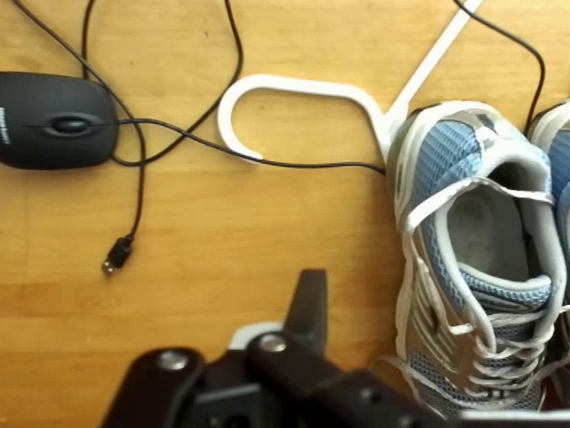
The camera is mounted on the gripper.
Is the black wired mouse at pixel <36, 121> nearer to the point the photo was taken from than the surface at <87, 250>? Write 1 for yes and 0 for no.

1

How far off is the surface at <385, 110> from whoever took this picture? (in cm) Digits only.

37.1

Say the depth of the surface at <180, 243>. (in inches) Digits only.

16.5

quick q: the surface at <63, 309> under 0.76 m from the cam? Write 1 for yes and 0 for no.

1

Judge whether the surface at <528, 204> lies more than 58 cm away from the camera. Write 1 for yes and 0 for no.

0

